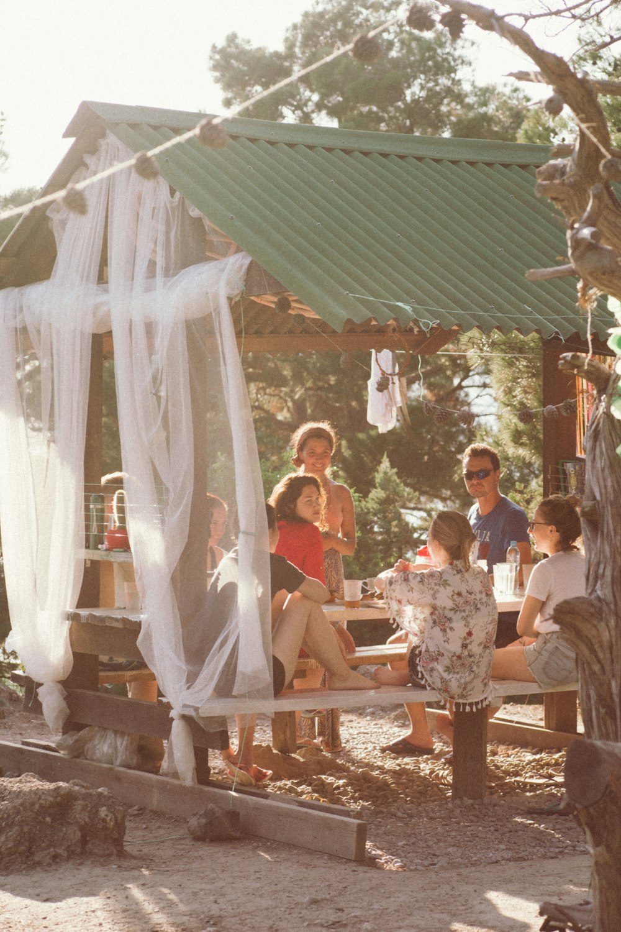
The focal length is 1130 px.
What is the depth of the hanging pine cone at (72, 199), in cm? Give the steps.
Opposite edges: (74, 186), (74, 213)
Real span ≈ 10.0 cm
Span in pixels = 213 - 186 = 27 px
Distance from the camera = focal length × real span / span in pixels = 1130 × 10.0 / 27 = 418.5 cm
